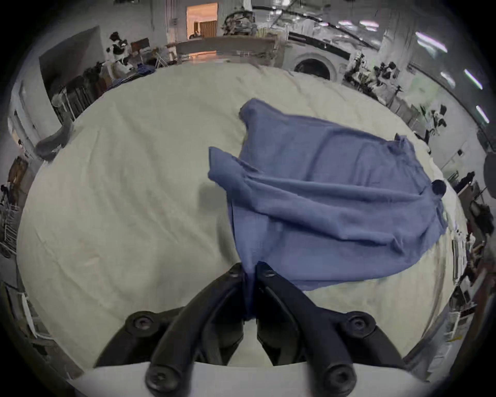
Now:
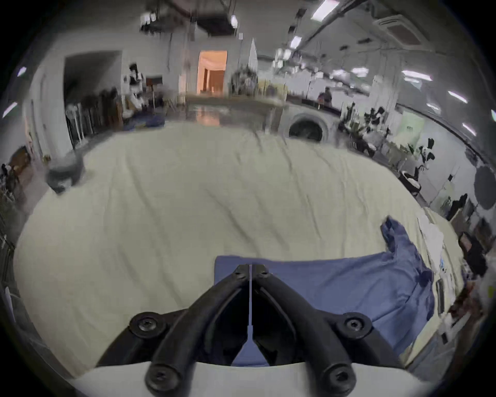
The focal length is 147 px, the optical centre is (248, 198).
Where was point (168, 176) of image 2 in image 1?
[161, 102]
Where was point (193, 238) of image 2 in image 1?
[189, 148]
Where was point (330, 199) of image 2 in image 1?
[348, 121]
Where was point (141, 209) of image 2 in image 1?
[129, 135]
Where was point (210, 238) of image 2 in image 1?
[211, 145]
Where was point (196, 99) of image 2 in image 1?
[187, 43]
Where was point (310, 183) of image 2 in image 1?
[325, 105]
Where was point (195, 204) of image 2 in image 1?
[192, 117]
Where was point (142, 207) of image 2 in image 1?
[131, 133]
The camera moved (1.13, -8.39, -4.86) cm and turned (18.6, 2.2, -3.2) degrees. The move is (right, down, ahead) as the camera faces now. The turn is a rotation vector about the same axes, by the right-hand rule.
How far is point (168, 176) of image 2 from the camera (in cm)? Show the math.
Match in image 1: (161, 102)
Lens distortion: too large to triangulate
Depth by eye ≈ 35.9 cm
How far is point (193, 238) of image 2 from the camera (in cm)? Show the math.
Match in image 1: (189, 148)
Lens distortion: too large to triangulate
Depth by eye ≈ 24.7 cm
